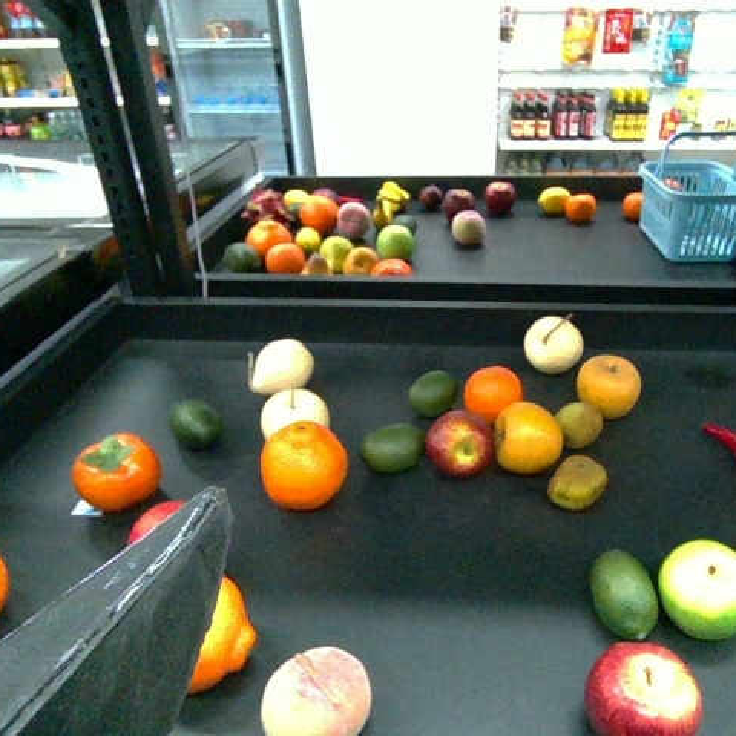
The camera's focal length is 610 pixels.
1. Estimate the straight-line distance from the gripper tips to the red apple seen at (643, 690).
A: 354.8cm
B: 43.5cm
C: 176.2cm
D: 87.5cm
B: 43.5cm
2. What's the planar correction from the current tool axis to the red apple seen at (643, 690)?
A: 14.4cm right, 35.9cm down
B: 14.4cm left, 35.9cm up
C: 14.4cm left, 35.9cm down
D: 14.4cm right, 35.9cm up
A: 14.4cm right, 35.9cm down
